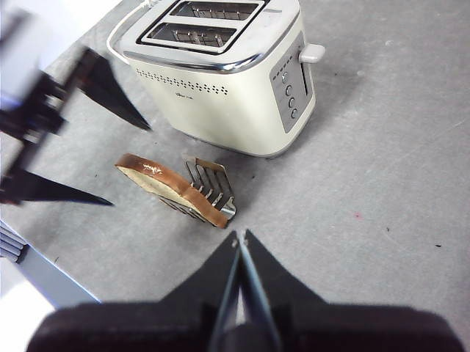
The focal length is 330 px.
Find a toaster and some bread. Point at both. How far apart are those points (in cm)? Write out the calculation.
Toaster: pixel (224, 69), depth: about 36.9 cm
Bread: pixel (158, 180), depth: about 35.3 cm
Difference in the image plane: about 14.1 cm
Depth difference = 36.9 - 35.3 = 1.6 cm
Straight-line distance = sqrt(difference in the image plane^2 + depth difference^2) = sqrt(14.1^2 + 1.6^2) = 14.2 cm
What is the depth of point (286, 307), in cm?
6.4
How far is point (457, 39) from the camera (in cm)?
52.7
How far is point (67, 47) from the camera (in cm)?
97.2
